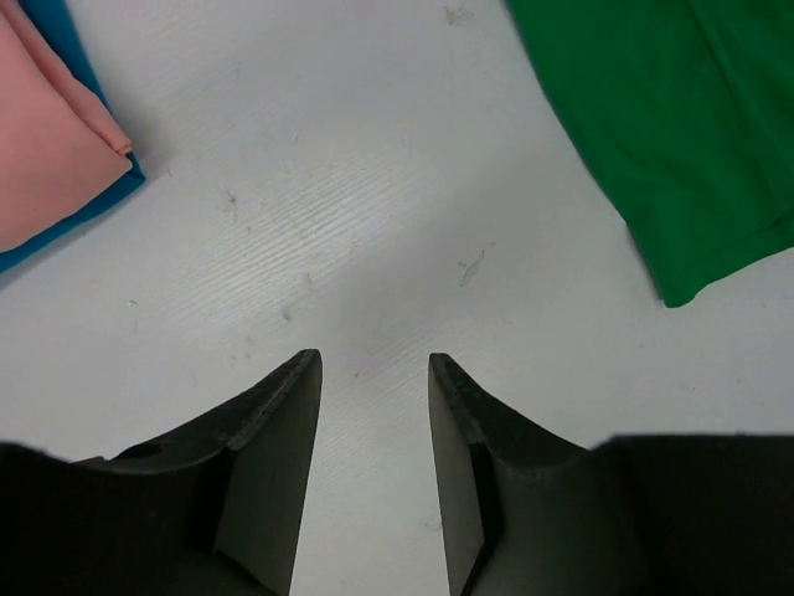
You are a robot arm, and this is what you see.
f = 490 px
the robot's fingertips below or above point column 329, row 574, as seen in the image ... above
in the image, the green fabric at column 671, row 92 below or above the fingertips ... above
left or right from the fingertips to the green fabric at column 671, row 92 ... right
